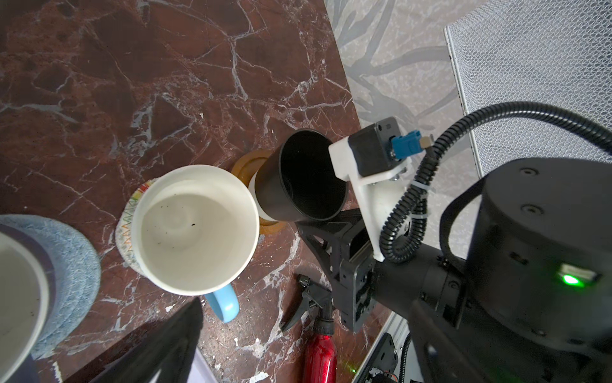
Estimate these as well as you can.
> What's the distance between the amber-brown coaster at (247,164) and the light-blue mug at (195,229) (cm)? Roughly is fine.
10 centimetres.
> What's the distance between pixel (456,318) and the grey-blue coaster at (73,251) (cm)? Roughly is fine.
29 centimetres.
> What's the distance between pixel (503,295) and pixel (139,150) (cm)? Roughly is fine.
30 centimetres.
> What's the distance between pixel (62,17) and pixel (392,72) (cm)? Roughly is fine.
52 centimetres.
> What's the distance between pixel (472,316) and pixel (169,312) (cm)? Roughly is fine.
26 centimetres.
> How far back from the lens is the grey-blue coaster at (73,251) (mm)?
179 millimetres.
